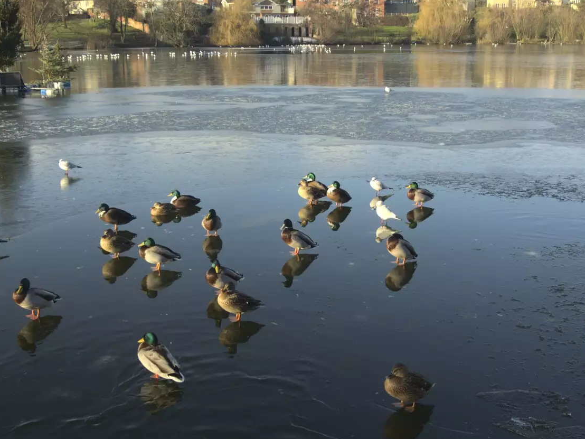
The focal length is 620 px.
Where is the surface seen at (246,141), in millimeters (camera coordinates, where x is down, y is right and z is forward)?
(-2414, -1436, 19316)

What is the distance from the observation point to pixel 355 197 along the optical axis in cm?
1340

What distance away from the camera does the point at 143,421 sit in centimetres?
598

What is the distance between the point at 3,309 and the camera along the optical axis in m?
8.13

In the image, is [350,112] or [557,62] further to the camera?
[557,62]

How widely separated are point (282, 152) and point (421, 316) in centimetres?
1031

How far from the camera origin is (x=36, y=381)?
6575 mm

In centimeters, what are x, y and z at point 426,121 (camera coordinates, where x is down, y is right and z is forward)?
(-362, 496, 2311)

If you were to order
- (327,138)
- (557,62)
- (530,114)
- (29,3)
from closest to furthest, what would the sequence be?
(327,138) < (530,114) < (557,62) < (29,3)

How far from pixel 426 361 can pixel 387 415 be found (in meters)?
1.10

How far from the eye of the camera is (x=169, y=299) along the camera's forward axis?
8.53 metres

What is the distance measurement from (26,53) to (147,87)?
45.1 metres

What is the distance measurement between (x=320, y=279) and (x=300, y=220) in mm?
2889

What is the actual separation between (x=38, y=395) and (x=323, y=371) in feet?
9.69

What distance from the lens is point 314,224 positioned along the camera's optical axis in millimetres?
11703

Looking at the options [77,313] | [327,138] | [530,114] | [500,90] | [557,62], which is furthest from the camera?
[557,62]

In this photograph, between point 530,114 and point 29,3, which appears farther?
point 29,3

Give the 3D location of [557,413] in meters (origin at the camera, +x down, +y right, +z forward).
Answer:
(1.87, 2.57, 6.09)

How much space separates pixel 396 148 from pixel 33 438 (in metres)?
14.4

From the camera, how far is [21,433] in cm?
577

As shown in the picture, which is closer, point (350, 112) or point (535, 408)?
point (535, 408)

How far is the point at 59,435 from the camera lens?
18.8ft

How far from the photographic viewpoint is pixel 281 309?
820 cm
